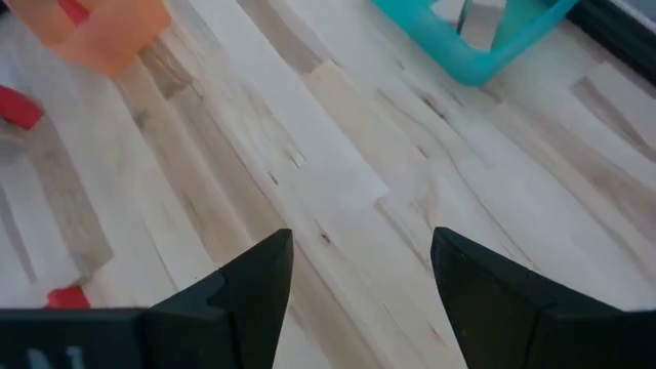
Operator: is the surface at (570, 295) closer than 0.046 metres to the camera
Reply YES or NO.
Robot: NO.
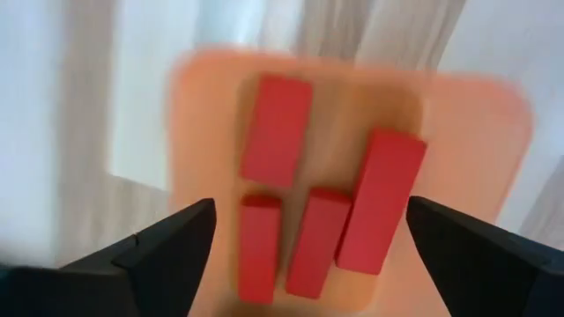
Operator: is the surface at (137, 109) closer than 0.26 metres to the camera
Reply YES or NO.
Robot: YES.
